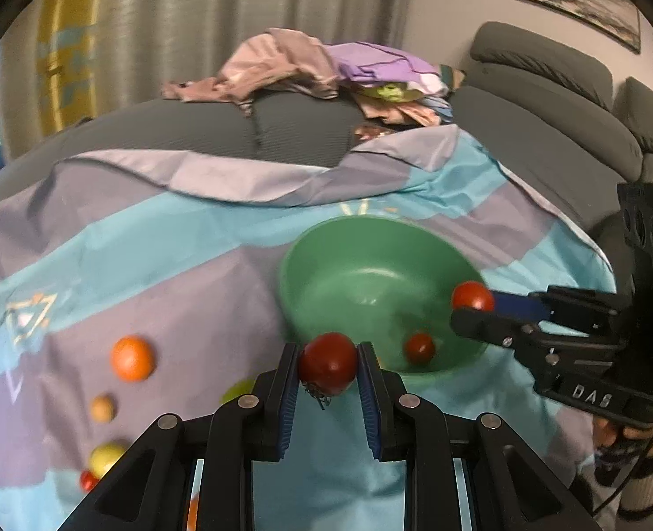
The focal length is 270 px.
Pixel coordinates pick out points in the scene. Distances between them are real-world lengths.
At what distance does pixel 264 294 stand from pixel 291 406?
0.190 m

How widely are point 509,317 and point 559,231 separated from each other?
1.829 ft

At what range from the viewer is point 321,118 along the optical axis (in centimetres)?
55.1

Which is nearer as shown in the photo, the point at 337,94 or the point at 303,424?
the point at 303,424

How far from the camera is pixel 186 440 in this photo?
0.198ft

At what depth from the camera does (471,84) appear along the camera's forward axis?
28.11 inches

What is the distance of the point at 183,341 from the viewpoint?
245mm

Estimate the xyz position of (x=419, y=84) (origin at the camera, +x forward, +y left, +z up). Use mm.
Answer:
(521, -219, 435)

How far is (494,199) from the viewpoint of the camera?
1.751ft

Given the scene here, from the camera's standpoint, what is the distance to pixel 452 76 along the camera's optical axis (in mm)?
758

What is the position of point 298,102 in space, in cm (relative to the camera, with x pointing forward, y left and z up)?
(52.2, 6.3, 36.0)

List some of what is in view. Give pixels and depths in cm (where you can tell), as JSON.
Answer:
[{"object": "small red tomato", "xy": [418, 348], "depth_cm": 24.7}, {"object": "bright red tomato", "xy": [472, 295], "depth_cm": 15.0}, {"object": "small tan fruit", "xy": [102, 408]}, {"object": "yellow fruit", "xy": [106, 458]}, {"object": "dark red tomato", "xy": [327, 362], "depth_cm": 10.3}, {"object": "green bowl", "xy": [331, 251], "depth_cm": 31.1}]

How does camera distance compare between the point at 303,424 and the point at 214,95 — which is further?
the point at 214,95

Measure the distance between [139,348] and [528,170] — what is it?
823mm

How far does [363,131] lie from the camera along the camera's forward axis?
0.567 meters

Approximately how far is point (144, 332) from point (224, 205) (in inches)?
10.66

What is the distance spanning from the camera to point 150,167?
0.373 meters

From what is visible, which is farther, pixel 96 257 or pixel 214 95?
pixel 214 95
